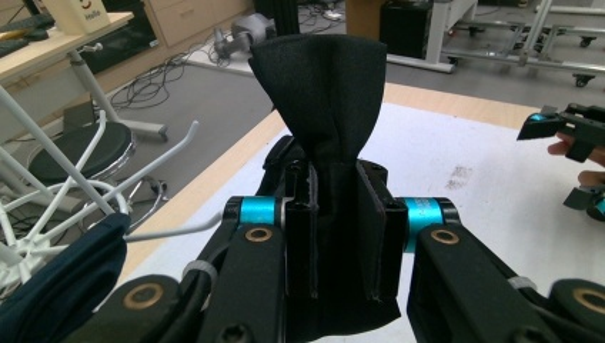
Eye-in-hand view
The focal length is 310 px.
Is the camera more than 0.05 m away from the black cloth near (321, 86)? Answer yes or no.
yes

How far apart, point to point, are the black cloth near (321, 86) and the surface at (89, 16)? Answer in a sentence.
As the crow flies, the black cloth near (321, 86) to the surface at (89, 16) is 1.49 m.

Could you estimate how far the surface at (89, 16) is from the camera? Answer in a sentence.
The distance from the camera to the surface at (89, 16) comes out to 1.19 m.

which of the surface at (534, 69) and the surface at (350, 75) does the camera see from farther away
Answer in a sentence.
Given the surface at (534, 69) and the surface at (350, 75), the farther one from the lens is the surface at (534, 69).

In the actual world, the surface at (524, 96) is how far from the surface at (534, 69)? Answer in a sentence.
The real-world distance between the surface at (524, 96) and the surface at (534, 69) is approximately 0.33 m.

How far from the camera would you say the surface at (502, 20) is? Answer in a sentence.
The distance from the camera to the surface at (502, 20) comes out to 2.24 m.

